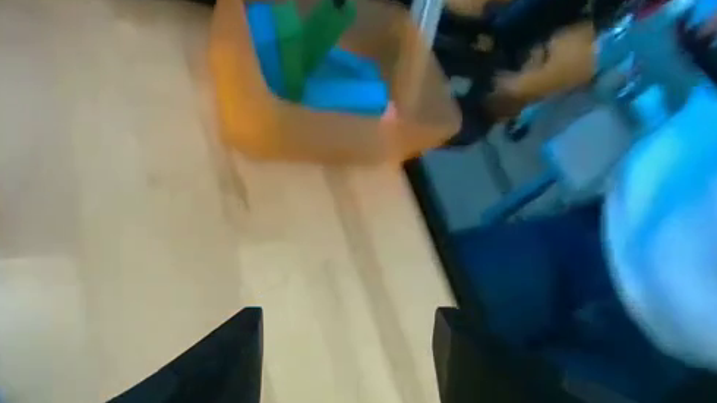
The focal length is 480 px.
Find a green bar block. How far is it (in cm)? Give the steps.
Position in the image: (327, 24)
Edges: (305, 21), (336, 44)
Size in pixels = √((336 − 305)² + (44 − 21)²) = 39 px
Physical size ≈ 2.6 cm
Distance from the camera = focal length × physical size ÷ size in pixels = 480 × 2.6 ÷ 39 = 32.0 cm
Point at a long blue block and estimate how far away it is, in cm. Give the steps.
Position in the image: (347, 95)
Edges: (305, 94), (388, 98)
Size in pixels = √((388 − 305)² + (98 − 94)²) = 83 px
Physical size ≈ 6.5 cm
Distance from the camera = focal length × physical size ÷ size in pixels = 480 × 6.5 ÷ 83 = 37.6 cm
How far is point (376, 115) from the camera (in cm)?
36.3
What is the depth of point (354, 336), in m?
0.32
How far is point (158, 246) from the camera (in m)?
0.28
